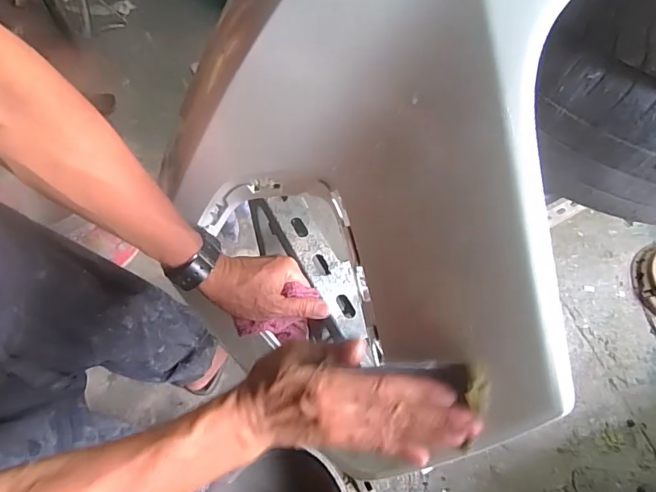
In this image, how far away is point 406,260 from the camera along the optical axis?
1.170ft

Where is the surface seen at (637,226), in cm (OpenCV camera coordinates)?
(100.6, -6.2, 144.0)

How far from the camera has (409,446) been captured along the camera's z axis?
1.098 ft

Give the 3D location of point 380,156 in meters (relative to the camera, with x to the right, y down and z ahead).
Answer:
(0.040, -0.068, 0.339)

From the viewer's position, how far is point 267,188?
0.43 meters

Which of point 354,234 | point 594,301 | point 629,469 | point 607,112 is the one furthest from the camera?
point 594,301

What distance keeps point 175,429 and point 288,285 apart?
187 millimetres

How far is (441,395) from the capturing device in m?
0.31

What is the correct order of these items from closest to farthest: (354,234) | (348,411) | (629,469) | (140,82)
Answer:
(348,411)
(354,234)
(629,469)
(140,82)

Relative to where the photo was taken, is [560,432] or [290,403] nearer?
[290,403]

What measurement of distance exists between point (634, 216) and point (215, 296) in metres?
0.48

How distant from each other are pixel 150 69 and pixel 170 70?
0.251 ft

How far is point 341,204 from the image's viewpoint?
38.0 centimetres

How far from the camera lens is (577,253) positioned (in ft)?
4.56

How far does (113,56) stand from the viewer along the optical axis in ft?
6.13

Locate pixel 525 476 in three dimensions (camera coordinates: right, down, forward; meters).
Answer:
(0.488, 0.569, 1.103)

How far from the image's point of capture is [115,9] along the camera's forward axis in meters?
2.00

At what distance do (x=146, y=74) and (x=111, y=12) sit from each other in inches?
15.68

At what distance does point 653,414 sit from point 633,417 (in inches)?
2.03

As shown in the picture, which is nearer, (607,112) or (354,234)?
(354,234)

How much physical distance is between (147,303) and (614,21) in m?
0.84

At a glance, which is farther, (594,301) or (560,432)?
(594,301)

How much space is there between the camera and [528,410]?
0.922ft
